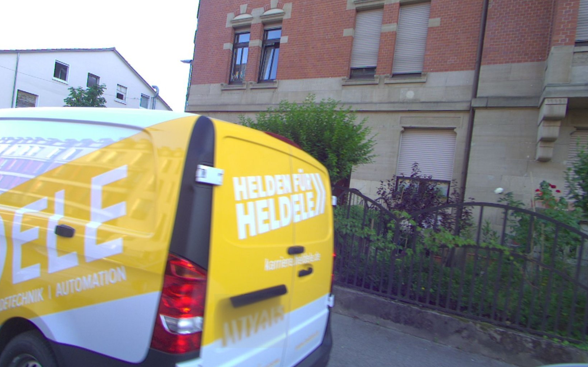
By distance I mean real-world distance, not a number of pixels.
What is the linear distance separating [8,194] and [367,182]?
9745 mm

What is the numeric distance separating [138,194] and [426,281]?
12.9 feet

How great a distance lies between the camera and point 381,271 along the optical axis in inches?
187

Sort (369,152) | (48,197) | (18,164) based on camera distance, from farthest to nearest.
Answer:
(369,152), (18,164), (48,197)

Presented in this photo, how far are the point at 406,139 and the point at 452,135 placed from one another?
124 centimetres

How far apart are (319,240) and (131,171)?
1.39m

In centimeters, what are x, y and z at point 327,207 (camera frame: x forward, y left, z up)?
(269, -25, -17)

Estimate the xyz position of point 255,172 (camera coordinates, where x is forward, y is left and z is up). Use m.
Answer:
(1.74, 0.19, 0.05)

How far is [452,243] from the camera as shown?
4247 mm

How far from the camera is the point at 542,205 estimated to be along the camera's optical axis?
725cm

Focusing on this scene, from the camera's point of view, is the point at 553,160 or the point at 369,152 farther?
the point at 553,160

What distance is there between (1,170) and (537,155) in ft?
33.4

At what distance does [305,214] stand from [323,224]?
31 centimetres

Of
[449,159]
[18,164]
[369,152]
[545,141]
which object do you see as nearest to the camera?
[18,164]

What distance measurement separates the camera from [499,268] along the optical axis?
4379mm

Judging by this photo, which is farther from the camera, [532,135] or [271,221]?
[532,135]

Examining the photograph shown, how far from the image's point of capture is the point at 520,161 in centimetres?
899

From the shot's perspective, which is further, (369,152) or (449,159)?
(449,159)

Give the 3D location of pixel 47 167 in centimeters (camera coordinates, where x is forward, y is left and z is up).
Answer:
(193, 138, 9)

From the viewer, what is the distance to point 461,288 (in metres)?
4.26

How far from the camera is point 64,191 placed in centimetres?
180

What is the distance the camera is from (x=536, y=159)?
886 cm

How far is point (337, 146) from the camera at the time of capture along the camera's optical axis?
4.76 meters
